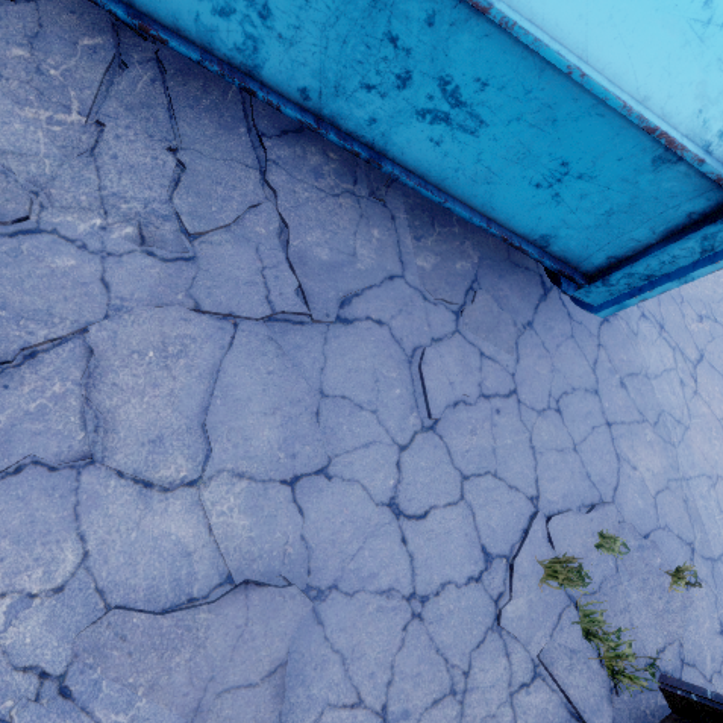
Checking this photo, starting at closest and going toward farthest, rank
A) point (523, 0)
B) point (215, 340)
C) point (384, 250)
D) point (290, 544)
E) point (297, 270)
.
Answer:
point (523, 0) < point (290, 544) < point (215, 340) < point (297, 270) < point (384, 250)

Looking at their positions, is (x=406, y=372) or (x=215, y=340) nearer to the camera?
(x=215, y=340)

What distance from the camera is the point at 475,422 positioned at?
3948 millimetres

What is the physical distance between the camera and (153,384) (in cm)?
301

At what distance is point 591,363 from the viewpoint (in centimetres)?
477

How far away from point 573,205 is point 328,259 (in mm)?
1880

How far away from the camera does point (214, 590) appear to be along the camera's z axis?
2820 mm

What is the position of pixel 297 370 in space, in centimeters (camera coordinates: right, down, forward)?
(-44, 5, 343)

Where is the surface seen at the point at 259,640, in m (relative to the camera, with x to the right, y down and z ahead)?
(-0.54, 1.49, 2.70)

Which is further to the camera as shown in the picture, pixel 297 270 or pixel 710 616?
pixel 710 616

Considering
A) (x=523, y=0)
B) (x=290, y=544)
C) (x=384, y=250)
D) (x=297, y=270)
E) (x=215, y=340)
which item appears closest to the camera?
(x=523, y=0)

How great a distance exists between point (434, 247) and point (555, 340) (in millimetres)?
1507

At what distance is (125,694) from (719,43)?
4.60 metres

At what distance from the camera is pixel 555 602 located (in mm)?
3693

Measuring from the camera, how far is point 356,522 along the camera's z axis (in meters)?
3.28

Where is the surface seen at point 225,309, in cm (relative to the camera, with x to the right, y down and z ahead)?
(-93, -36, 333)

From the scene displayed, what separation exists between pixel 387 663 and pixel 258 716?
0.81 metres

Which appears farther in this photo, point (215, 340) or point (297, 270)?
point (297, 270)

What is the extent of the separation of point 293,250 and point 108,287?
1.29m

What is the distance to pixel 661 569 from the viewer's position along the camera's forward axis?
4133 millimetres

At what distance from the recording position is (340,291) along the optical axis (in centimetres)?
379

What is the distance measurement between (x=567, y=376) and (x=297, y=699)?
3387 millimetres

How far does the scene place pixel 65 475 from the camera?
271cm
